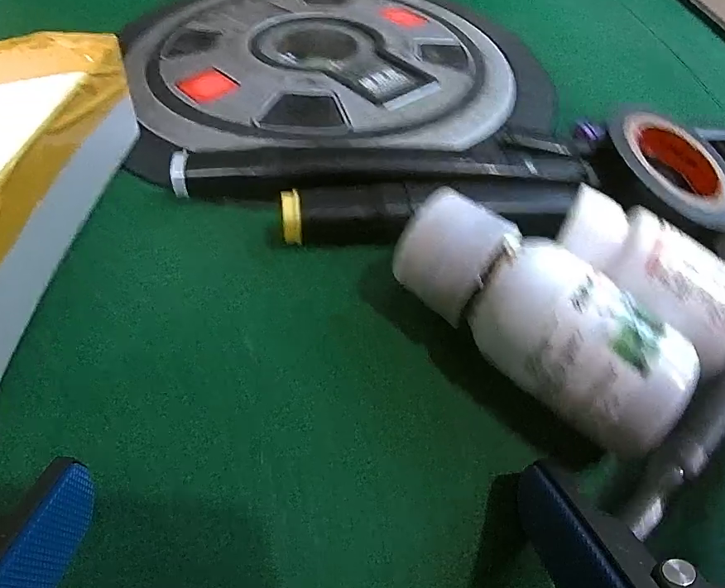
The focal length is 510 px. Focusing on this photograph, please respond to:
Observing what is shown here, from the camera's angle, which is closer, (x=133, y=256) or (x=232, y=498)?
(x=232, y=498)

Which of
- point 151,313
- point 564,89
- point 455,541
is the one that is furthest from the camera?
point 564,89

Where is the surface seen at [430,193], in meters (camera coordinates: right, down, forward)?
(0.021, -0.030, 0.152)

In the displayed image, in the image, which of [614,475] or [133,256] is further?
[133,256]

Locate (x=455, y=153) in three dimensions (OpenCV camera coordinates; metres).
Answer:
(0.032, -0.047, 0.163)

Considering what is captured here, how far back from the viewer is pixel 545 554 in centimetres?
9.3

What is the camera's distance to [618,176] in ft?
0.498

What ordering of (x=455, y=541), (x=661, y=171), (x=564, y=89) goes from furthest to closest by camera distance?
(x=564, y=89) → (x=661, y=171) → (x=455, y=541)

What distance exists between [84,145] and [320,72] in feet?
0.373

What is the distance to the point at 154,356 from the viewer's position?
0.411 ft

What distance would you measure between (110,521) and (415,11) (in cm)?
28.7

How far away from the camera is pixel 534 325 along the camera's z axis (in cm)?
11.0

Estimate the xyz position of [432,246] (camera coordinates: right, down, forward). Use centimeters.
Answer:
(1.7, -1.2, 12.3)

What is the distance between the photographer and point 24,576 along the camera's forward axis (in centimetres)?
6.6

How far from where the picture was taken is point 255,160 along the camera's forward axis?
0.154m

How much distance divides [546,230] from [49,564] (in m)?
0.162

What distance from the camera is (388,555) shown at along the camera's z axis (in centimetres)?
10.2

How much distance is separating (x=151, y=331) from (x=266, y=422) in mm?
42

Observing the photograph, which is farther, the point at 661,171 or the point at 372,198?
the point at 661,171

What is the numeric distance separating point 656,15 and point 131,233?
1.528 feet

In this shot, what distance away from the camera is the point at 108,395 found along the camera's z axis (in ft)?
0.385

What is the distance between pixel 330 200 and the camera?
0.146m

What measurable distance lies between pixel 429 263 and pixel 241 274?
0.055m
